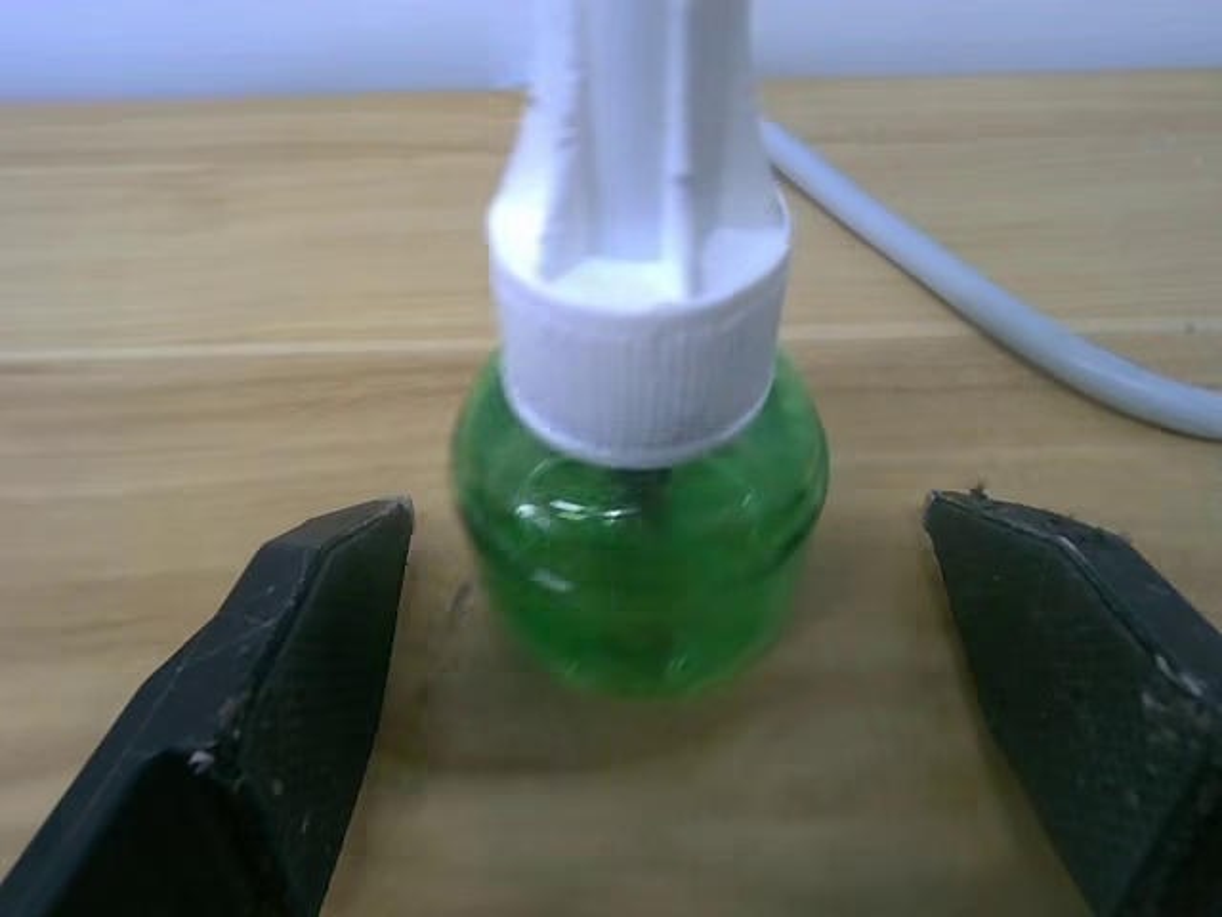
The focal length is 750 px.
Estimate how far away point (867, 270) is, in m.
0.144
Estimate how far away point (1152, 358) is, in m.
0.125
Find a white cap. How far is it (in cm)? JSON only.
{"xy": [638, 220], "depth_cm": 5.5}
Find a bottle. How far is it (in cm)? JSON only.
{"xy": [642, 447], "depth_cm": 6.2}
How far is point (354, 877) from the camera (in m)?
0.082
